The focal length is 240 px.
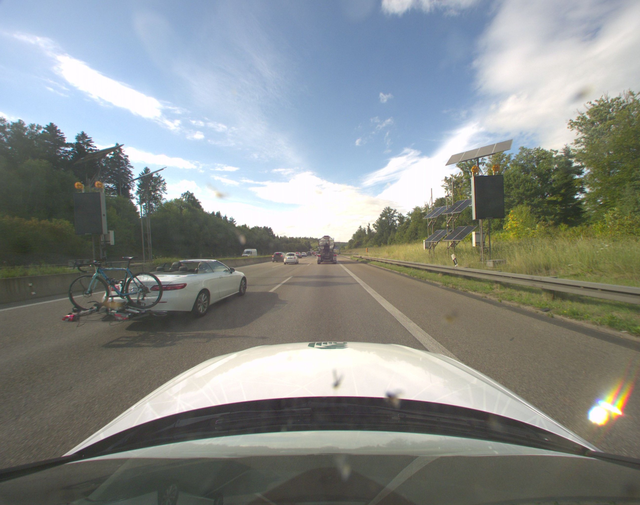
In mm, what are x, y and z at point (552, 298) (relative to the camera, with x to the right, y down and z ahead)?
(5984, 1221, 6271)

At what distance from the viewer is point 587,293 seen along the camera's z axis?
5.12 m

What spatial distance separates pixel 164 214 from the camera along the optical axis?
50213 mm

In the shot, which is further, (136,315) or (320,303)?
(320,303)

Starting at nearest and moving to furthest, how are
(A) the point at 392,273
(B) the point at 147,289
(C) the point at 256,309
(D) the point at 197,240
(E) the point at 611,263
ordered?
1. (B) the point at 147,289
2. (C) the point at 256,309
3. (E) the point at 611,263
4. (A) the point at 392,273
5. (D) the point at 197,240

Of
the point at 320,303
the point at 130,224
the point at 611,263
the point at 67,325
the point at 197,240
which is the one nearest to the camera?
the point at 67,325

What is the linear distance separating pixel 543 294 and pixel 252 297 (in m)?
8.57

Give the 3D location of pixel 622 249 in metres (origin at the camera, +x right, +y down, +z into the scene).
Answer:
(9.82, -0.06, 7.91)

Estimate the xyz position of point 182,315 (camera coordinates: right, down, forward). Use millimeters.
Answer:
(-3039, 1364, 5108)

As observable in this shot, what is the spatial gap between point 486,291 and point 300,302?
615 centimetres

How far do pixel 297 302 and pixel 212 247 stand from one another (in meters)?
69.7

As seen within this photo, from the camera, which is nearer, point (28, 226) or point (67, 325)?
point (67, 325)

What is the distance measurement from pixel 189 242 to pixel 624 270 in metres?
62.4

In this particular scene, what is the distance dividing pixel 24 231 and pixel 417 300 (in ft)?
143

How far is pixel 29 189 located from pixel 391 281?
7377 centimetres

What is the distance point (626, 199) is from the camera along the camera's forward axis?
3049cm

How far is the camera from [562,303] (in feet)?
19.1

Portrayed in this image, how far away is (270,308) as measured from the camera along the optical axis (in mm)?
6562

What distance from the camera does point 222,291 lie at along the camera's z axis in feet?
22.8

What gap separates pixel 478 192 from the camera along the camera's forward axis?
11455 mm

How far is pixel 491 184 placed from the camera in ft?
37.5

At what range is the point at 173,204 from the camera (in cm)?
5681

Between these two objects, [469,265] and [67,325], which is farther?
[469,265]
